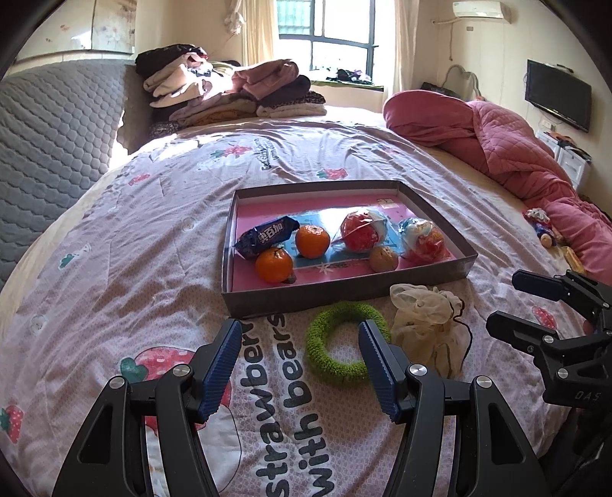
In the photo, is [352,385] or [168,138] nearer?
[352,385]

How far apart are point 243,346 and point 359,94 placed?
10.355 ft

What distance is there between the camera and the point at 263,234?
9.52 inches

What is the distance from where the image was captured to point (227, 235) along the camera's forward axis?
27.8 cm

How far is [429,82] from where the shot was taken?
7.047ft

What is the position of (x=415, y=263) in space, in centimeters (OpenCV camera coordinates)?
(13.9, 0.2, 26.6)

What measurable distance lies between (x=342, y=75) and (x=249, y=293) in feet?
10.68

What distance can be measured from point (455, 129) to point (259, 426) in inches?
39.99

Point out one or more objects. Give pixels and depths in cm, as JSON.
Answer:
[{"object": "tray", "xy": [344, 292], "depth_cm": 22.3}]

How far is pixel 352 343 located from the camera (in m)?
0.20

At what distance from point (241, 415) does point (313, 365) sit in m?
0.07

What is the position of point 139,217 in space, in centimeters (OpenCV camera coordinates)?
(-29.8, -8.2, 35.2)

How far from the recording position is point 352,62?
2.48 metres

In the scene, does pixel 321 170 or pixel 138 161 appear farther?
pixel 138 161

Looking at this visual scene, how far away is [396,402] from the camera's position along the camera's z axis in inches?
2.56

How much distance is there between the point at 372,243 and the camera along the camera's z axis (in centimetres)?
25.9

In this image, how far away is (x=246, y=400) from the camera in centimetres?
15.6

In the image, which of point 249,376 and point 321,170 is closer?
point 249,376
